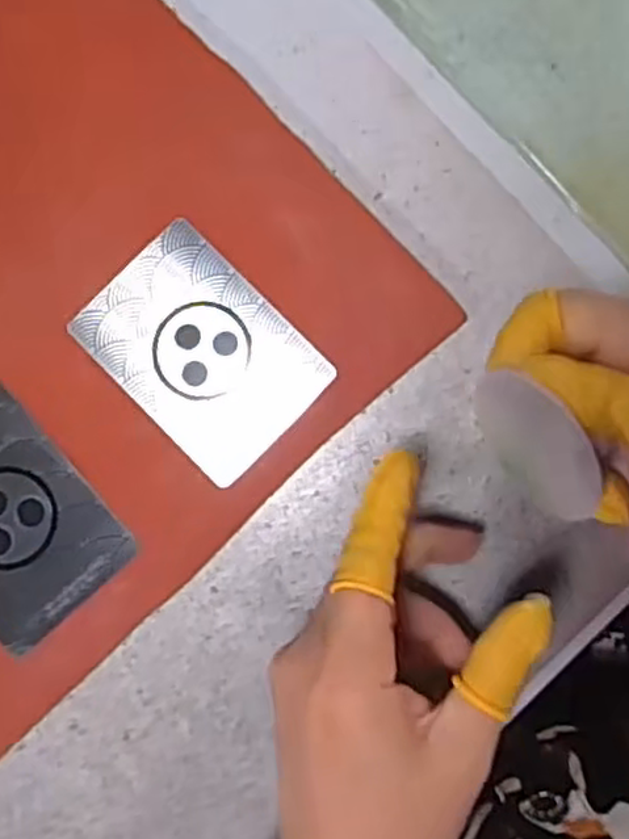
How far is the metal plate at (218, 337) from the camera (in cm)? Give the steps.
Edge pixels: (122, 269), (286, 433)
Physical span ~ 9.0 cm
Span in pixels = sqrt((286 - 122)**2 + (433 - 269)**2) = 232 px
Focal length ~ 860 px
Depth = focal length * physical span / span in pixels = 860 * 9.0 / 232 = 33.4 cm
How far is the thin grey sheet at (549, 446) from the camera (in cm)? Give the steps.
Edge pixels: (484, 374), (596, 517)
Physical span ~ 5.5 cm
Span in pixels = sqrt((596 - 484)**2 + (517 - 374)**2) = 182 px
Depth = focal length * physical span / span in pixels = 860 * 5.5 / 182 = 26.0 cm
